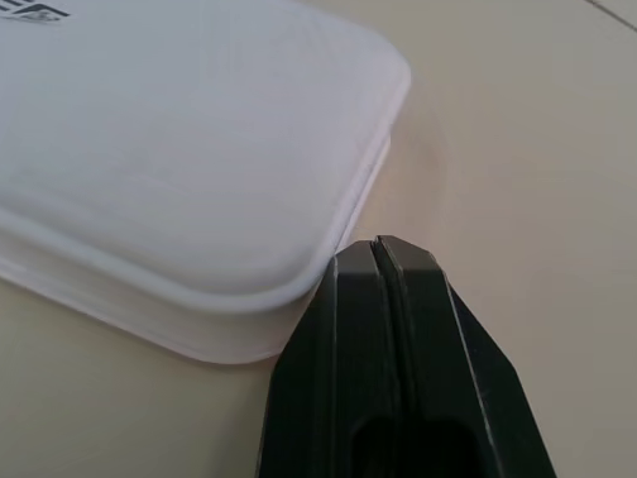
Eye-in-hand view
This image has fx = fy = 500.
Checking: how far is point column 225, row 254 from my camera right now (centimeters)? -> 8.4 cm, roughly.
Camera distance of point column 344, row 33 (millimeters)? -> About 127 mm.
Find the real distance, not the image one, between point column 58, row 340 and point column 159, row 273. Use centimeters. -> About 2.7 cm, straight-line.
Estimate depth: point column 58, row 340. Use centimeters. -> Maybe 9.2 cm.
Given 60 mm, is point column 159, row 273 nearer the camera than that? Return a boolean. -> False
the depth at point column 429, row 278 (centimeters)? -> The camera is 7.1 cm from point column 429, row 278.
